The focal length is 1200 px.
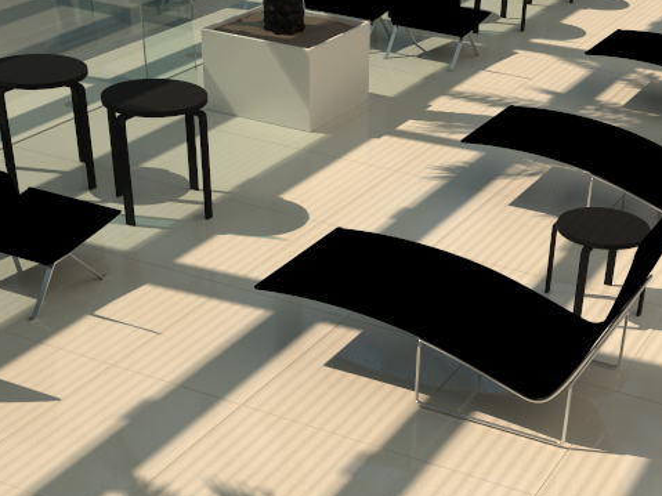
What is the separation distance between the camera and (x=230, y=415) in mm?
6213

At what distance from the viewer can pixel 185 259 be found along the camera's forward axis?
789 cm

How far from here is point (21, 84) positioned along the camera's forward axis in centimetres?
846

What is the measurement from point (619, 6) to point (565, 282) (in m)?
7.27

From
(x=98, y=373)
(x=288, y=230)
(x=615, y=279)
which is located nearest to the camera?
(x=98, y=373)

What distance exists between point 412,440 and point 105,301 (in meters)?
2.27

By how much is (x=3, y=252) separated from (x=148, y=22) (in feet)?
13.2

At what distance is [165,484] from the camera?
5.64m

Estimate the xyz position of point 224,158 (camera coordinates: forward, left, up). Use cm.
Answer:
(952, 79, 65)

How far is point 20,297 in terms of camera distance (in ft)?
24.2

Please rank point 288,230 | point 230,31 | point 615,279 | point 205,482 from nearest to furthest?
point 205,482
point 615,279
point 288,230
point 230,31

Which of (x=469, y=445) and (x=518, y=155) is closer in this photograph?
(x=469, y=445)

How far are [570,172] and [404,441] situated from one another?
4.04 meters

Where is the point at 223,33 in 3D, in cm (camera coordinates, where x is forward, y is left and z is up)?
(1016, 83, 164)

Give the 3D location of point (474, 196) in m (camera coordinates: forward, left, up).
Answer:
(8.93, -1.04, 0.36)

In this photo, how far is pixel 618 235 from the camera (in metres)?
7.07

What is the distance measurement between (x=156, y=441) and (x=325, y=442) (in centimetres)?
83

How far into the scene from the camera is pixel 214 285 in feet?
24.8

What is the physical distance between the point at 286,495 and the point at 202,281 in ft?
7.60

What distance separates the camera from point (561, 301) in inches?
292

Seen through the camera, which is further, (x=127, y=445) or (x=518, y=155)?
(x=518, y=155)

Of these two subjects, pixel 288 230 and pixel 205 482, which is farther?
pixel 288 230

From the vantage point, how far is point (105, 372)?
6.58 metres
